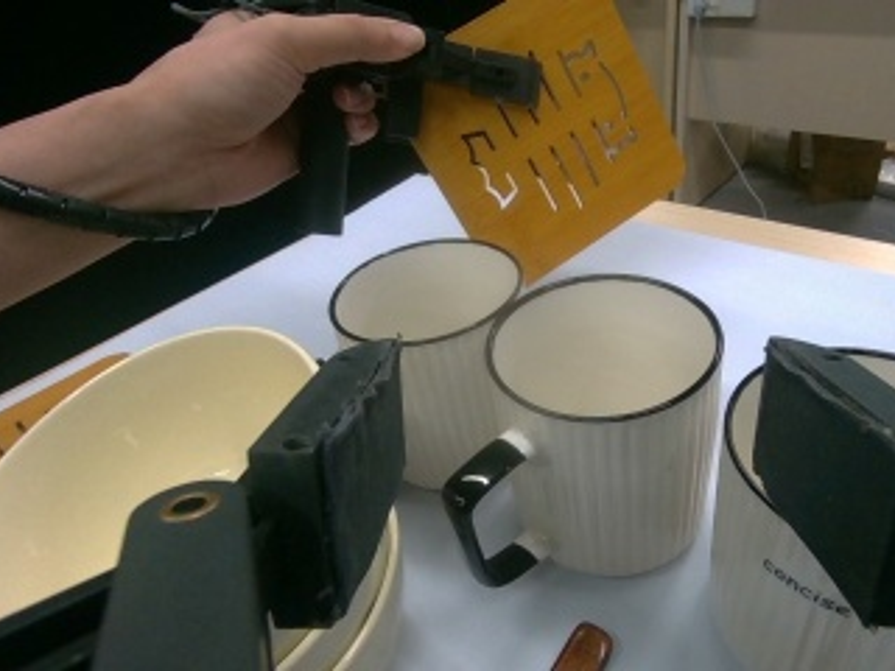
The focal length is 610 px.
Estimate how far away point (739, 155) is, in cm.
213.7
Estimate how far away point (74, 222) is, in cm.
23.2
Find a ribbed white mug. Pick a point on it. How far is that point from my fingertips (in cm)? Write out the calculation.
Where the fingertips would meet: pixel (573, 383), depth ~ 11.2 cm
Ribbed white mug: pixel (605, 342), depth ~ 26.9 cm
Ahead = object depth - fingertip depth = 26.9 - 11.2 = 15.7 cm
Right of the fingertips ~ 2.7 cm
Down from the fingertips ~ -0.6 cm
Straight-line distance = sqrt(ahead**2 + right**2 + down**2) = sqrt(15.7**2 + 2.7**2 + (-0.6)**2) = 15.9 cm
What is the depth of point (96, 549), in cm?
20.5
